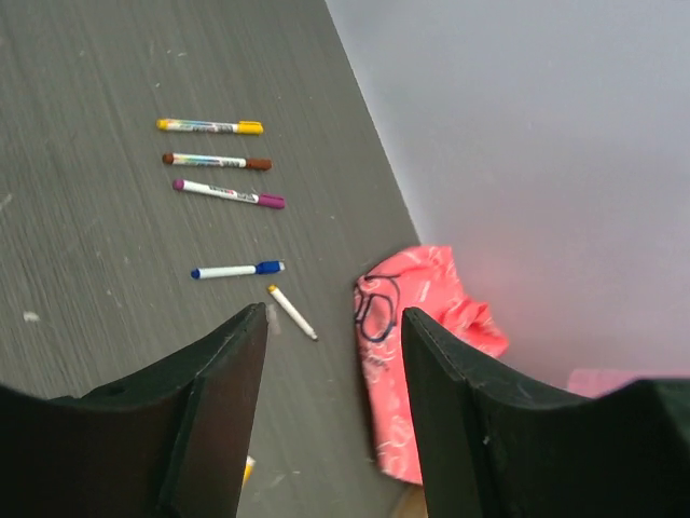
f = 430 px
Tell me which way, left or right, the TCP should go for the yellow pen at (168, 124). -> Left
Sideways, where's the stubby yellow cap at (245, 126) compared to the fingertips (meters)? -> Left: 0.113 meters
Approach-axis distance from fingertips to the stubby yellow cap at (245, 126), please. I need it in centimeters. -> Approximately 37.8 centimeters
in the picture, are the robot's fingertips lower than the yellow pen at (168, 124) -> Yes
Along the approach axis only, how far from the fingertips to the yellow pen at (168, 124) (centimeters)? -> Approximately 31.2 centimeters
